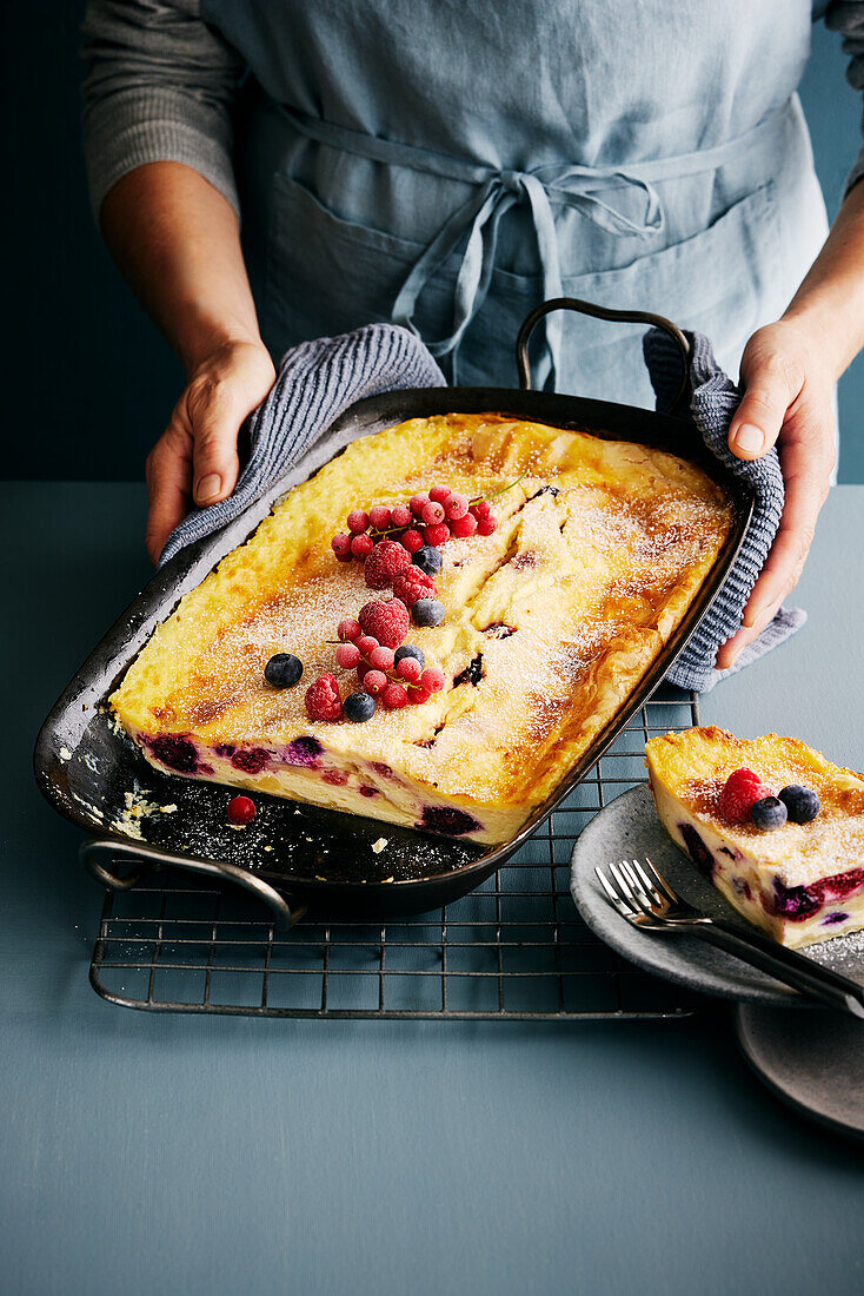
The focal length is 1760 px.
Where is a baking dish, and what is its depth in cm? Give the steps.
Pixel: (288, 827)
Edge pixels: (107, 884), (683, 397)
Size in pixels = √((683 - 107)² + (884 - 397)²) = 754 px
Real size ≈ 35.4 cm
Distance = focal length × real size / size in pixels = 1760 × 35.4 / 754 = 82.6 cm
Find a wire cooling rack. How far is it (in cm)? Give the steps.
Pixel: (397, 958)
Edge pixels: (95, 984), (682, 989)
Size in pixels = √((682 - 95)² + (989 - 984)²) = 587 px
Real size ≈ 26.0 cm
Distance = focal length × real size / size in pixels = 1760 × 26.0 / 587 = 78.0 cm
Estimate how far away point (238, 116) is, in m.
1.137
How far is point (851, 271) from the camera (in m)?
0.972
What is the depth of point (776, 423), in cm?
87.6
